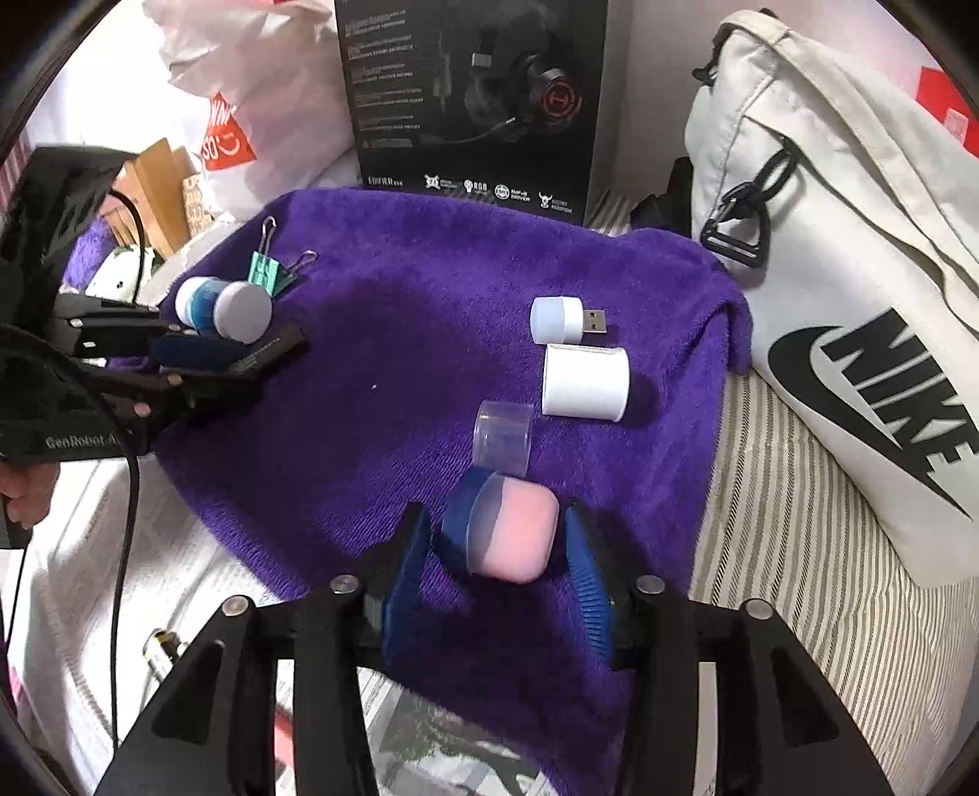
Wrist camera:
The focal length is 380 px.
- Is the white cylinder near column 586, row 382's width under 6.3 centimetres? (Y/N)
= Y
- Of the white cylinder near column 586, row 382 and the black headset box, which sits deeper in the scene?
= black headset box
